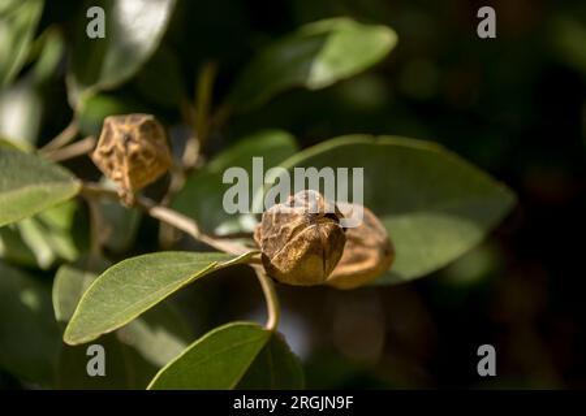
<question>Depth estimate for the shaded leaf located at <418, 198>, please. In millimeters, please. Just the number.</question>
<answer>503</answer>
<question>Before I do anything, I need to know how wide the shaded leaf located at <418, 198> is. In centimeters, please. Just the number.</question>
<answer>4.2</answer>
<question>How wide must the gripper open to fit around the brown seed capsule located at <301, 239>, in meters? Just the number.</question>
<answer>0.023</answer>
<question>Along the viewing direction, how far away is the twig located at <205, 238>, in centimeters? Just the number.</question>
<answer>45.6</answer>
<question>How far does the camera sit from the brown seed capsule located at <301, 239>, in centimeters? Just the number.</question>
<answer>41.5</answer>
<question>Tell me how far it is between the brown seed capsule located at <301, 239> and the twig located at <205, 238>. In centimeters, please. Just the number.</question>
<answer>4.8</answer>
